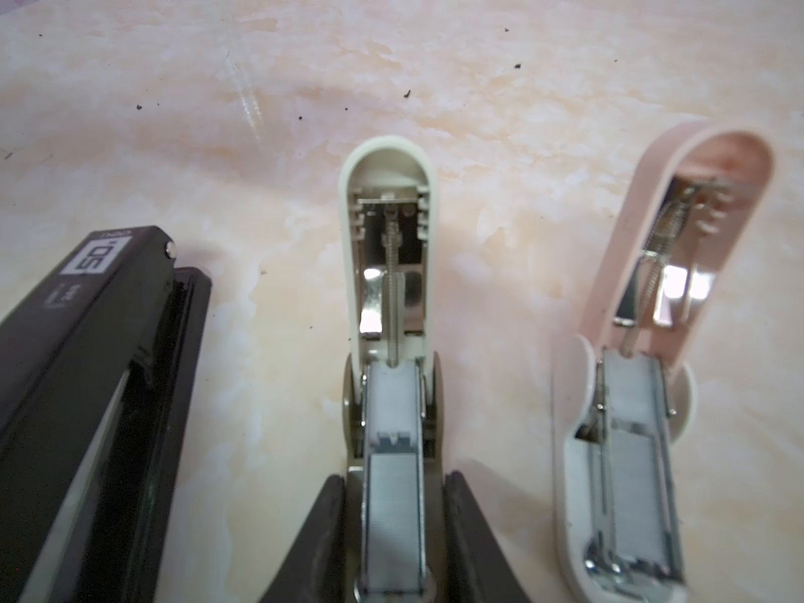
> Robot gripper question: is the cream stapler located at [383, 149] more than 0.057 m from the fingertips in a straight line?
Yes.
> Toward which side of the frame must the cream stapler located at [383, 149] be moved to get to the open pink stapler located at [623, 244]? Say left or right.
Right.
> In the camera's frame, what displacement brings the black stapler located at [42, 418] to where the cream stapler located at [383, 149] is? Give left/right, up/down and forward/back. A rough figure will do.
Right by 0.07 m, then up by 0.05 m, then back by 0.00 m.
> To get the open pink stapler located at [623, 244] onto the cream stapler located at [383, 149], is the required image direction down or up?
Up.
